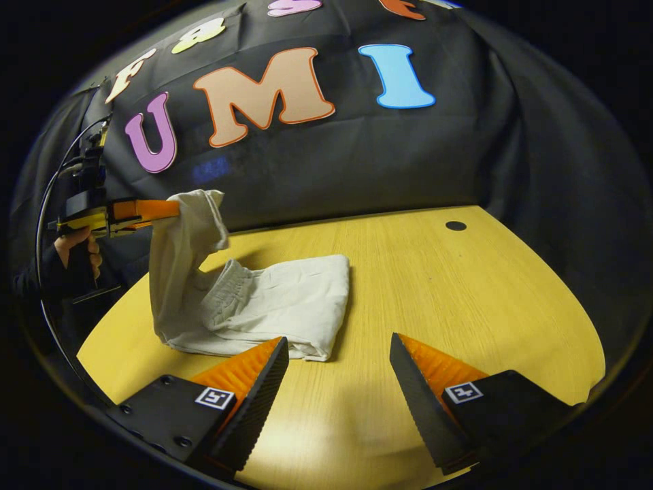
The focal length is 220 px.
**Does the gathered elastic waist at pixel <228, 289> fall at a range of less than 180 mm from the camera? Write 1 for yes and 0 for no.**
0

**Work out which of the spot at pixel <366, 379> and the wooden table at pixel <477, 299> is closer to the camera.**
The spot at pixel <366, 379>

**Please determine how far apart the wooden table at pixel <477, 299> and the gathered elastic waist at pixel <228, 289> are.**
406 mm

**So how far away from us is the spot at pixel <384, 379> in this picture?**
202 mm

**Using depth, how far is the spot at pixel <226, 339> from the spot at pixel <225, 322>?**
31 mm

**Distance of the spot at pixel <296, 322> from the lens?**
267 mm

**What's the distance from my viewpoint to the spot at pixel <284, 356>?**
129 mm

**What's the distance from my viewpoint to the spot at pixel <226, 339>?**
281 mm

